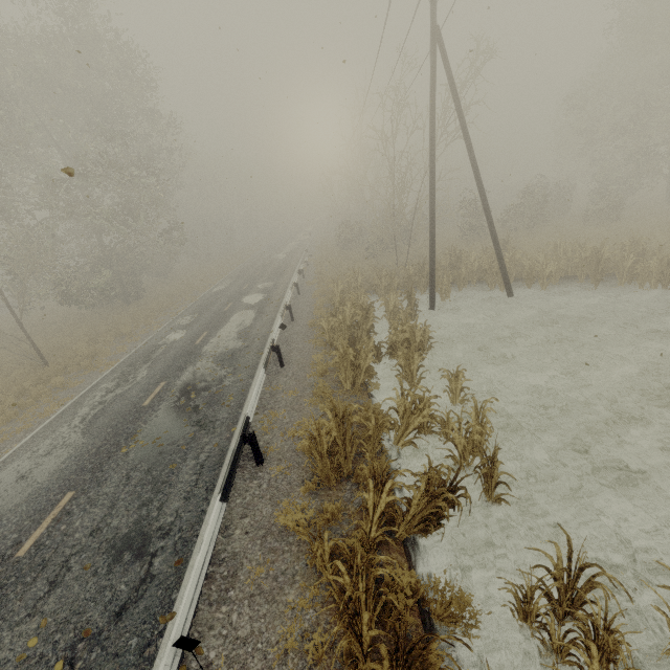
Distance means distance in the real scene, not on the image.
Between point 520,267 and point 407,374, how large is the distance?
1286 centimetres

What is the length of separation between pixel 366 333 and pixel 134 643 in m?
10.5

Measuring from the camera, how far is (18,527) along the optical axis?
7.18m

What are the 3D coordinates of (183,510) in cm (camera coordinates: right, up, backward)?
(-314, -364, -695)

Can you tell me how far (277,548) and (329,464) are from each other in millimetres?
1702

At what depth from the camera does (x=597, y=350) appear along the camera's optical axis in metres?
11.0

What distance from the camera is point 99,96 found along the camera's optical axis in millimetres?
21750

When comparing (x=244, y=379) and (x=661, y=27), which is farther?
(x=661, y=27)

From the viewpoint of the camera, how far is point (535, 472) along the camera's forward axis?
727cm

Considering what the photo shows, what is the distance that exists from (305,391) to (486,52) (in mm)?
19938

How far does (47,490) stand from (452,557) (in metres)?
9.29

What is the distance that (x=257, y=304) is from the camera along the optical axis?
2077cm

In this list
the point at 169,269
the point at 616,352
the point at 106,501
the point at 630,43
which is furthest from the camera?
the point at 169,269

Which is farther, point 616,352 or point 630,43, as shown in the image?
point 630,43

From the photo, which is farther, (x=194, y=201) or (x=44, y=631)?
(x=194, y=201)

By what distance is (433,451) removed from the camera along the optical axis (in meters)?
8.28

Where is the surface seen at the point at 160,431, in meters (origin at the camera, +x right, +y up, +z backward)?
(-5.00, -2.78, -9.60)

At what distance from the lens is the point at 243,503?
7086 millimetres

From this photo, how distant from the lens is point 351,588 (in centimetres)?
427

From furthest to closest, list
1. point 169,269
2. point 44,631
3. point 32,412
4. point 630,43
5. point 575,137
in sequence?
point 575,137 > point 169,269 > point 630,43 > point 32,412 > point 44,631
